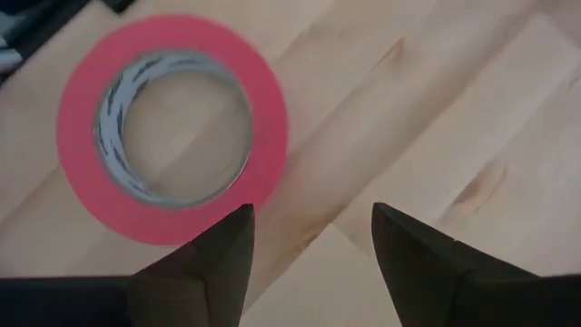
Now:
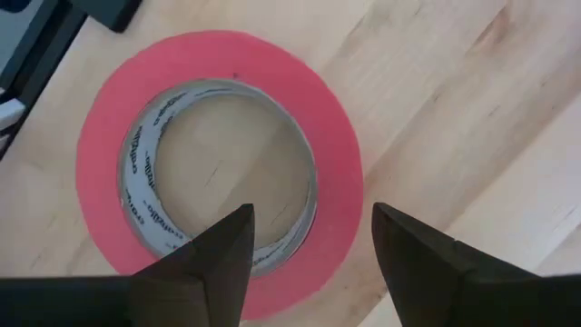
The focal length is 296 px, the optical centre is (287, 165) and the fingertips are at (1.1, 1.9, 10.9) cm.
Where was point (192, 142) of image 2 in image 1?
[160, 105]
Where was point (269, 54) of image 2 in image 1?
[230, 38]
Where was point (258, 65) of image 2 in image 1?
[220, 44]
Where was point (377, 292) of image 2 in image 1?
[298, 246]
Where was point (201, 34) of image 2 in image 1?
[181, 17]
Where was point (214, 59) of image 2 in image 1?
[188, 35]
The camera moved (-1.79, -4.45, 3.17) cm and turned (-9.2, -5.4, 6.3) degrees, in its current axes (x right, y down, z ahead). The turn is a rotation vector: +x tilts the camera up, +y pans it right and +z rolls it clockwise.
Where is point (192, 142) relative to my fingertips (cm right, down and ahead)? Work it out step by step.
Match in image 1: (160, 105)
Lens distortion: small
Without the rotation = (160, 105) rotated by (9.2, 5.4, -6.3) degrees = (179, 70)
Shift in y = 70 - 142 = -72 px
Pixels from centre = 70 - 165 = -95 px
Depth = (focal length * move down - pixels from centre * move ahead) / shift = (296 * (-4.45) - (-95) * 3.17) / (-72) = (-1317.2 - (-301.15)) / (-72) = -1016.05 / (-72) = 14.1 cm
Right of the camera = (x - centre x) * depth / focal length = (192 - 287) * 14.1 / 296 = -4.5 cm
Down from the camera = (y - centre y) * depth / focal length = (142 - 165) * 14.1 / 296 = -1.1 cm
From the fingertips = (right, down, depth) - fingertips = (-4.5, -1.1, 14.1) - (1.1, 1.9, 10.9) = (-5.6, -3.0, 3.2) cm
Is that point where the fingertips would close? no
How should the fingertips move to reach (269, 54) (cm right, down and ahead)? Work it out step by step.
Match in image 1: (230, 38)
Lens distortion: small
Without the rotation = (230, 38) rotated by (9.2, 5.4, -6.3) degrees = (238, -14)
Shift in y = -14 - 54 = -68 px
Pixels from centre = -14 - 165 = -179 px
Depth = (focal length * move down - pixels from centre * move ahead) / shift = (296 * (-4.45) - (-179) * 3.17) / (-68) = (-1317.2 - (-567.43)) / (-68) = -749.77 / (-68) = 11.0 cm
Right of the camera = (x - centre x) * depth / focal length = (269 - 287) * 11.0 / 296 = -0.7 cm
Down from the camera = (y - centre y) * depth / focal length = (54 - 165) * 11.0 / 296 = -4.1 cm
From the fingertips = (right, down, depth) - fingertips = (-0.7, -4.1, 11.0) - (1.1, 1.9, 10.9) = (-1.8, -6.0, 0.1) cm
Is that point where the fingertips would close? no
